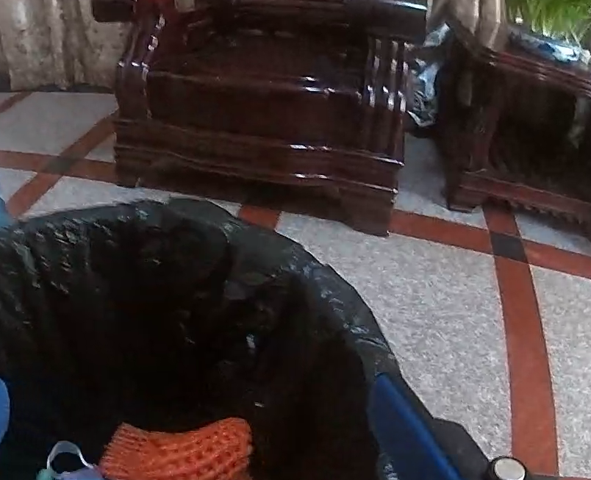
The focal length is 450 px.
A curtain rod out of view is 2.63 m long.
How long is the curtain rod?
2.63 m
Which is nearer in depth, the dark carved armchair @ <282, 65> or point <14, 112>?
The dark carved armchair @ <282, 65>
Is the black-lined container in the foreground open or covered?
Open
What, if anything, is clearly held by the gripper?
Nothing can be seen clearly held by the gripper.
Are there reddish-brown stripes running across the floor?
Yes, there are
